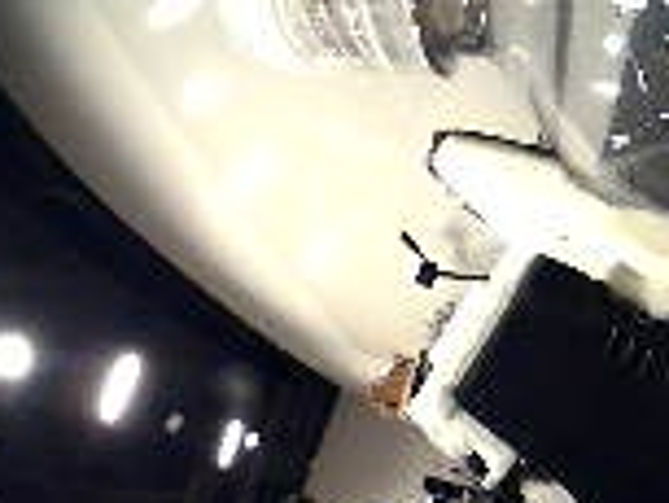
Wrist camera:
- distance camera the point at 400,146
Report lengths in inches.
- Roughly 38.1 inches.
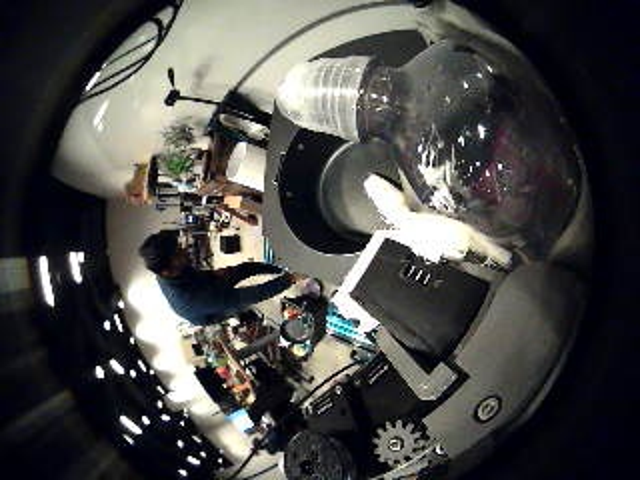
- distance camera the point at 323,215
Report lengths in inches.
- Roughly 13.7 inches.
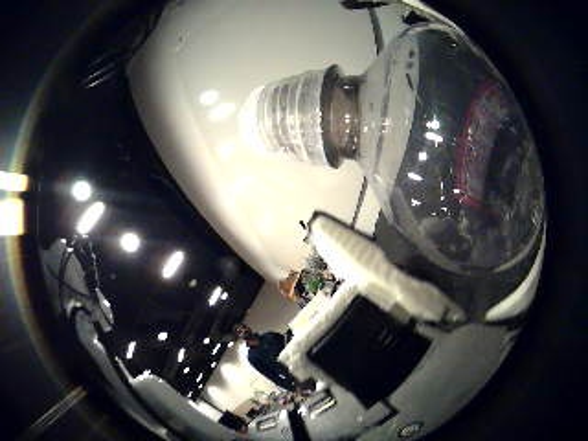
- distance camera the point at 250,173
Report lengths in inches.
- Roughly 46.2 inches.
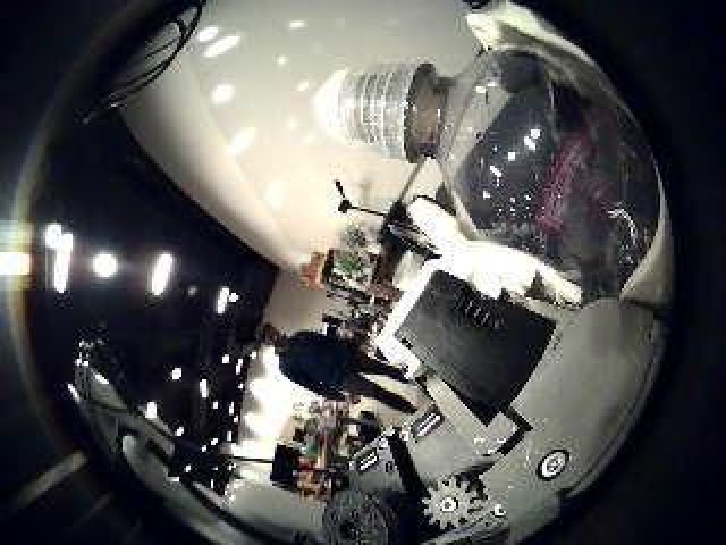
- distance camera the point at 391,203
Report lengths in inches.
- Roughly 45.9 inches.
